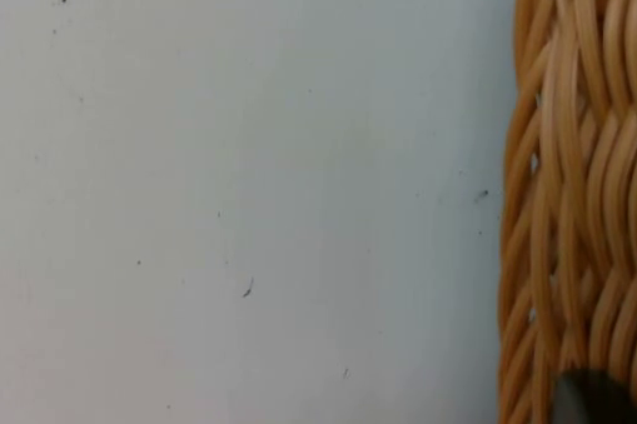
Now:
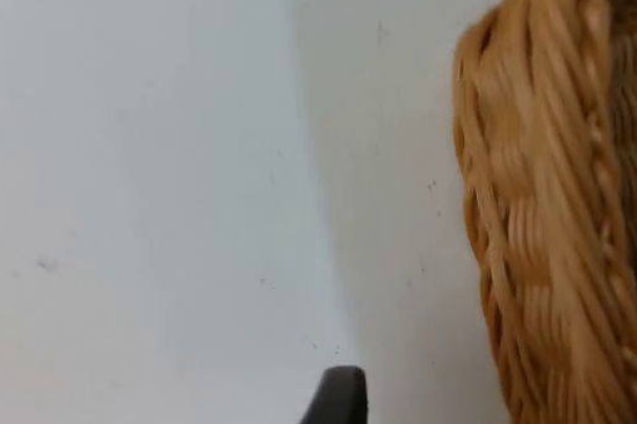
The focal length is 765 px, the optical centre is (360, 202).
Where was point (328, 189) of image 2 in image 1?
out of view
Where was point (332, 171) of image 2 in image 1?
out of view
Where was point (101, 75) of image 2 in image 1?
out of view
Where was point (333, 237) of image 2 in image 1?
out of view
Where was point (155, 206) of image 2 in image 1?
out of view
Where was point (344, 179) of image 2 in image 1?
out of view
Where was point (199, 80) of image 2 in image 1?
out of view
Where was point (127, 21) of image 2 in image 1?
out of view
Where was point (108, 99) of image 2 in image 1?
out of view
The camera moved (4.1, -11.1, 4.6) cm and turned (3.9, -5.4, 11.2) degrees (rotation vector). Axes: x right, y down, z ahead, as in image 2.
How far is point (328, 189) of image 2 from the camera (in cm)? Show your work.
Match in image 1: out of view, so can't triangulate
Depth ~ 22.1 cm
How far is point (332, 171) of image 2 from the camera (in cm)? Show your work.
Match in image 1: out of view, so can't triangulate
Depth ~ 22.2 cm
